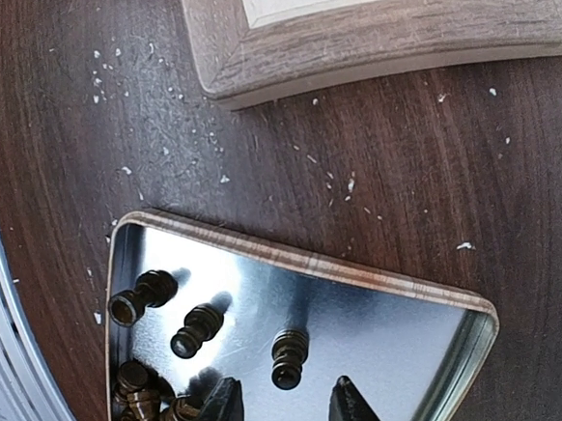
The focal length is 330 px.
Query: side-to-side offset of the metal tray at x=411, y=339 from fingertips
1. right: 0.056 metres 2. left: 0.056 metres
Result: 1
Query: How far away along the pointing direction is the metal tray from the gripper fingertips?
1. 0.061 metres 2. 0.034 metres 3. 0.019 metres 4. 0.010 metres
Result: 2
